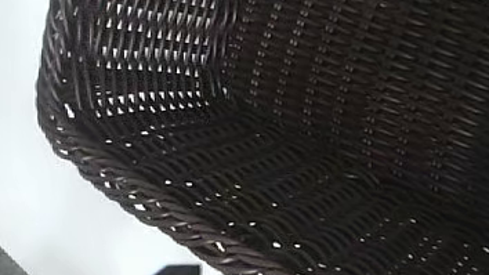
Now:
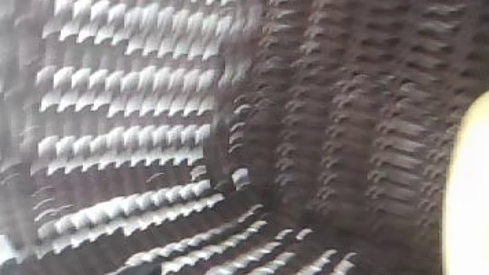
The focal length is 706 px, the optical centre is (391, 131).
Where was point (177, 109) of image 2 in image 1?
[190, 41]
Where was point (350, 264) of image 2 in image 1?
[287, 147]
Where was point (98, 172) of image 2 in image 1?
[138, 72]
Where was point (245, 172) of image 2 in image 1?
[230, 87]
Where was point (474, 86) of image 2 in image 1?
[372, 37]
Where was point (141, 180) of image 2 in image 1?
[164, 83]
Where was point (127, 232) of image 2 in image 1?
[151, 111]
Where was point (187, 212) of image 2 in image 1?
[189, 106]
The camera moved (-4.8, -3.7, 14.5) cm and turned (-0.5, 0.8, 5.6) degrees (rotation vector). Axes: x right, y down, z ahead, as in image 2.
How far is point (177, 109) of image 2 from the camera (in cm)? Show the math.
In image 1: (190, 41)
Lens distortion: small
Corrected for the turn = (190, 41) rotated by (0.5, -0.8, -5.6) degrees = (171, 55)
Parallax in y = 55 − 109 = -54 px
Pixels from centre = 55 − 131 = -76 px
Depth = (focal length × move down − pixels from centre × move ahead) ÷ parallax = (706 × (-3.7) − (-76) × 14.5) ÷ (-54) = (-2612.2 − (-1102)) ÷ (-54) = -1510.2 ÷ (-54) = 28.0 cm
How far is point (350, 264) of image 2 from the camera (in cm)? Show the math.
In image 1: (287, 147)
Lens distortion: small
Corrected for the turn = (287, 147) rotated by (0.5, -0.8, -5.6) degrees = (279, 151)
Parallax in y = 151 − 264 = -113 px
Pixels from centre = 151 − 131 = 20 px
Depth = (focal length × move down − pixels from centre × move ahead) ÷ parallax = (706 × (-3.7) − 20 × 14.5) ÷ (-113) = (-2612.2 − 290) ÷ (-113) = -2902.2 ÷ (-113) = 25.7 cm
